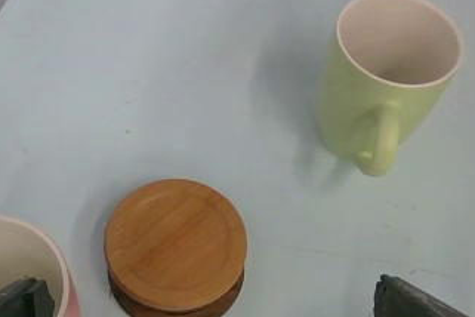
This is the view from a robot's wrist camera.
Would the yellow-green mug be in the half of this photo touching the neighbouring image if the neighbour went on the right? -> Yes
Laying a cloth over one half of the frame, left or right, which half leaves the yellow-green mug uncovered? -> Left
